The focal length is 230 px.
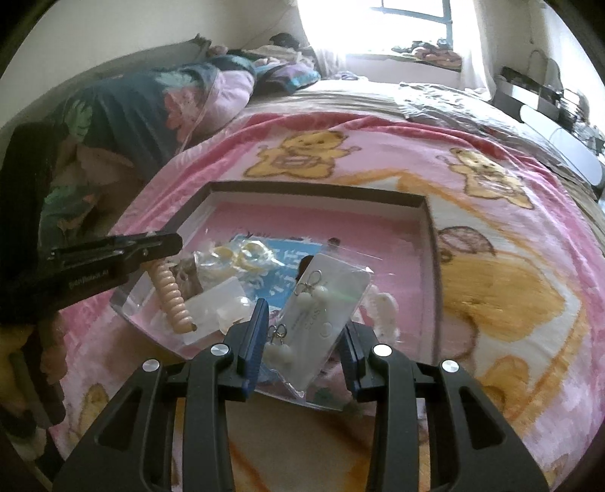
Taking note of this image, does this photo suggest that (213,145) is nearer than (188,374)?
No

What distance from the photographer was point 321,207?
0.942 ft

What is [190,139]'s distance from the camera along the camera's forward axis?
0.49m

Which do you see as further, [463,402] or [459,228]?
[459,228]

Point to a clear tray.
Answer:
[151,314]

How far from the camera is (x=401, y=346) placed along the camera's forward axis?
161 mm

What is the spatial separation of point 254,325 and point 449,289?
0.636 ft

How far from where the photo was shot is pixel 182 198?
0.37 m

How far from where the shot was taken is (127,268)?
0.341ft

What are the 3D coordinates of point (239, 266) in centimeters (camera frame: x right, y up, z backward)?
(-5.8, -1.7, -21.4)

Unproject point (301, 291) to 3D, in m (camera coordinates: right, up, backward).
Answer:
(0.001, -0.021, -0.112)

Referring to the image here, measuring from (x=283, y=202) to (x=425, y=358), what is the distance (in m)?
0.24

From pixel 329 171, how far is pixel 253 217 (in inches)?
5.93

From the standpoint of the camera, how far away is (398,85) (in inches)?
41.88

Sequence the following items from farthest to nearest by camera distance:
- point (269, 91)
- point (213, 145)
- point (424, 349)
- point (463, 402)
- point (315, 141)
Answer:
point (269, 91) > point (213, 145) > point (315, 141) > point (424, 349) > point (463, 402)

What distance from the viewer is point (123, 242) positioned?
0.14 meters

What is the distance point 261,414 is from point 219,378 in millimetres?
109

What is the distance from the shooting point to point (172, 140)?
412 mm
